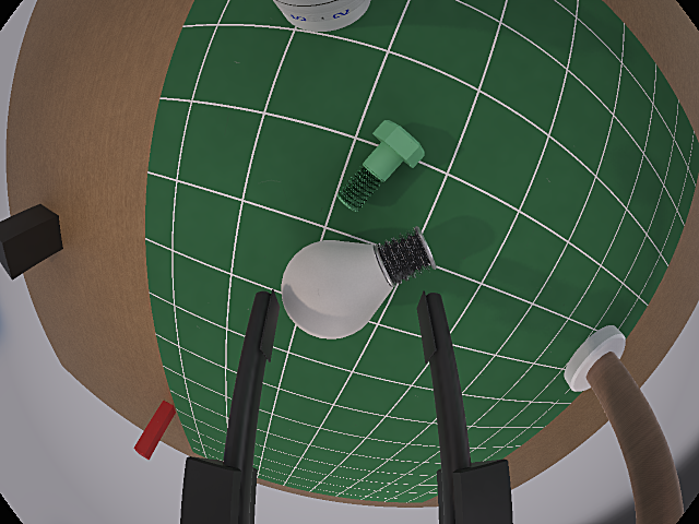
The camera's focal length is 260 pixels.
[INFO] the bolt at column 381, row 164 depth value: 13 centimeters
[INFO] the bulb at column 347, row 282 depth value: 12 centimeters
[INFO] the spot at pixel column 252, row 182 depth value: 15 centimeters
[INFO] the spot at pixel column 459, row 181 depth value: 14 centimeters
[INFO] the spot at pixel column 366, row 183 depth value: 13 centimeters
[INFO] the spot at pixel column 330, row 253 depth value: 13 centimeters
